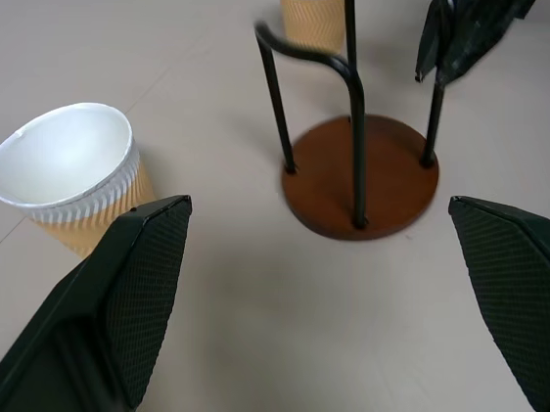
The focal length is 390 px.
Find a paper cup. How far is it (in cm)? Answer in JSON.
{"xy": [69, 169], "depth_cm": 22.7}
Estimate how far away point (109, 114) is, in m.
0.214
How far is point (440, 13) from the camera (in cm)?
18.2
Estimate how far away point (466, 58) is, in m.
0.181
